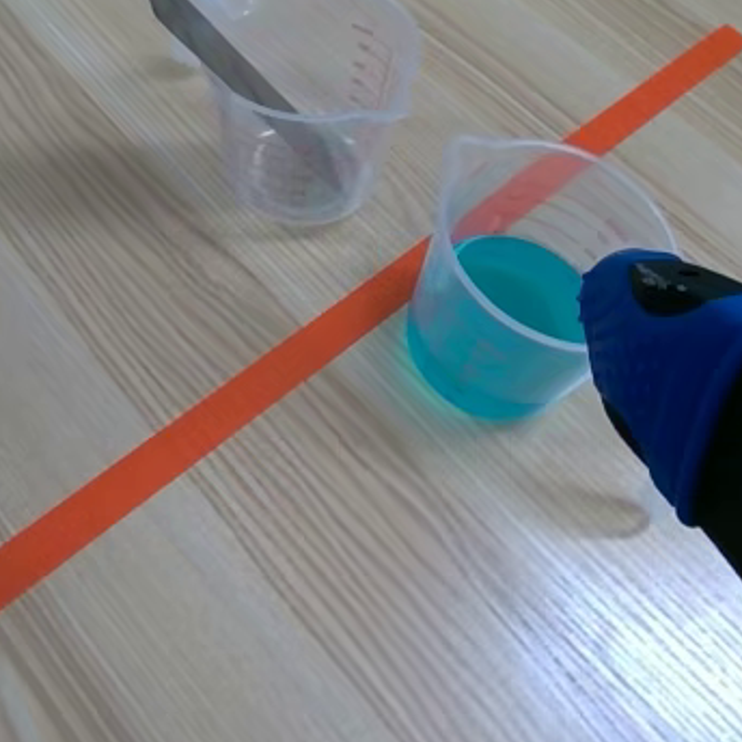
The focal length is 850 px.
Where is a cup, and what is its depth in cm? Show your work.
Position in the image: (531, 212)
Opposite edges: (509, 419), (571, 150)
Apparent size = √((571 − 509)² + (419 − 150)²) = 276 px
Actual size ≈ 11.0 cm
Distance = focal length × actual size / apparent size = 850 × 11.0 / 276 = 33.9 cm
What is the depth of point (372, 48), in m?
0.391
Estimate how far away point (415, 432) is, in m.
0.357
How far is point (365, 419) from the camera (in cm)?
35.9
